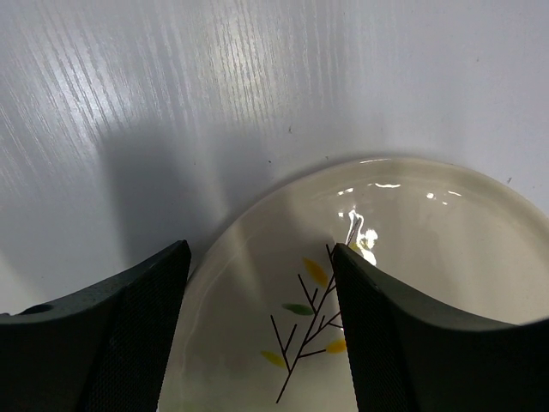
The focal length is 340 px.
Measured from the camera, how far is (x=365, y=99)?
0.15 meters

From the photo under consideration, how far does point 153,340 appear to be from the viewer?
0.11 meters

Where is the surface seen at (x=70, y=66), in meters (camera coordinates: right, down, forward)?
(-0.071, -0.049, 0.116)

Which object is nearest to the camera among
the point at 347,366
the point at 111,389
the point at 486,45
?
the point at 111,389

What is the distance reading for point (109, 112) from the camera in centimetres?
12.3

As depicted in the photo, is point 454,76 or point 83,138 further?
point 454,76

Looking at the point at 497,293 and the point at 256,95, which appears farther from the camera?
the point at 497,293

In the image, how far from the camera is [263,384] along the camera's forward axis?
171 millimetres

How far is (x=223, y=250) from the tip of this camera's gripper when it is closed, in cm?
1.6

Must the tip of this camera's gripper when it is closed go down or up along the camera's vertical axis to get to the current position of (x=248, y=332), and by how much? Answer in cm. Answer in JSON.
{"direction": "down", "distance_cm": 4.0}

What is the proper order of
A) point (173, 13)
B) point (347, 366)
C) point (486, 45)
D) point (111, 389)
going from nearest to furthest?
point (111, 389) < point (173, 13) < point (486, 45) < point (347, 366)

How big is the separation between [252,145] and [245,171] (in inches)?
0.44

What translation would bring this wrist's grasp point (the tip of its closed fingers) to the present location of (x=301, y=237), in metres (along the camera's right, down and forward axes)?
(0.019, -0.004, 0.004)

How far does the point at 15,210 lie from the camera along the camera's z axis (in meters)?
0.13

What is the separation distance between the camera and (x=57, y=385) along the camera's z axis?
0.06 m

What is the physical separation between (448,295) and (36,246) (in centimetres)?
20.0

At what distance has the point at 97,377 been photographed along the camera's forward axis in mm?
75

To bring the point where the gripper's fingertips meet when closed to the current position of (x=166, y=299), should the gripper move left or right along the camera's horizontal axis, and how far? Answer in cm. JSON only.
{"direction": "left", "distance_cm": 3.2}

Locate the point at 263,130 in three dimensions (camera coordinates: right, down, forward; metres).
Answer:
(-0.004, -0.032, 0.139)

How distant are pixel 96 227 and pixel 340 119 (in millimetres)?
112

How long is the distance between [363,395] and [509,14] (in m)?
0.17

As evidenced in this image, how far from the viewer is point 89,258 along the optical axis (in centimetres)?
13.9

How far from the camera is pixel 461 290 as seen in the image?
0.605ft

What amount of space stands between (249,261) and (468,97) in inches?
5.06

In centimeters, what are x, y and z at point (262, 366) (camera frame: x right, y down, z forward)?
(-0.6, 7.8, 16.6)

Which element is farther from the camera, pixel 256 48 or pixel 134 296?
pixel 256 48

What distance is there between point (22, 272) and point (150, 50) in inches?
4.03
